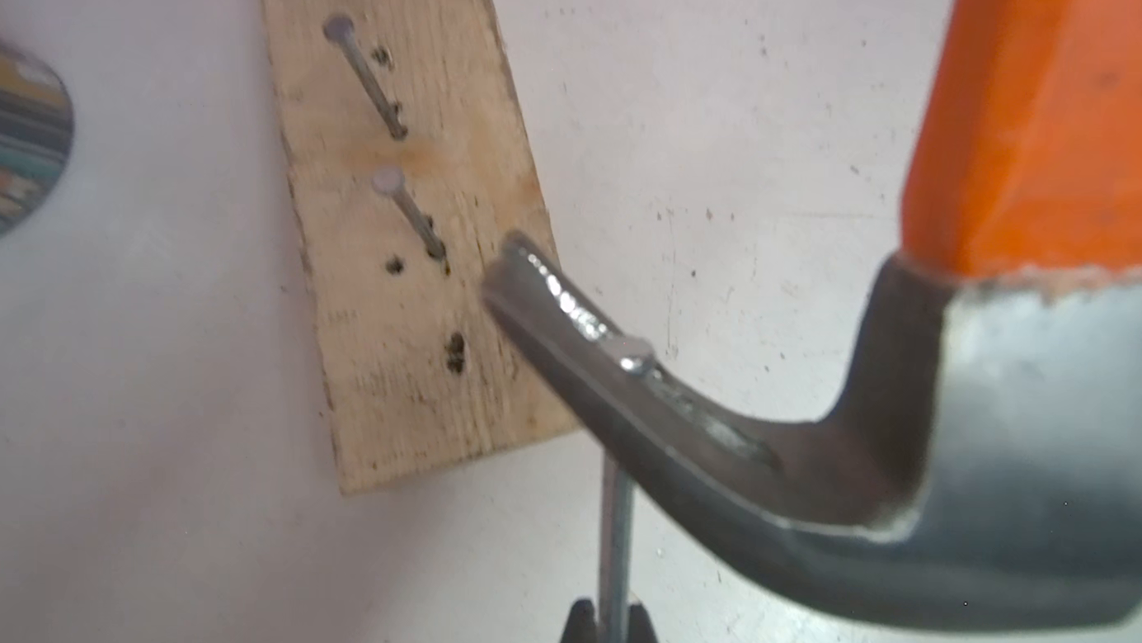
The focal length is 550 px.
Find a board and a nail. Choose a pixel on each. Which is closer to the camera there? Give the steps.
Board: at (437, 396), depth ~ 16.8 cm
Nail: at (338, 28), depth ~ 14.2 cm
Depths: 14.2 < 16.8
Answer: nail
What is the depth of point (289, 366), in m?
0.207
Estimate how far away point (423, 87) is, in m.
0.188
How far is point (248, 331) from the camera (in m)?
0.209
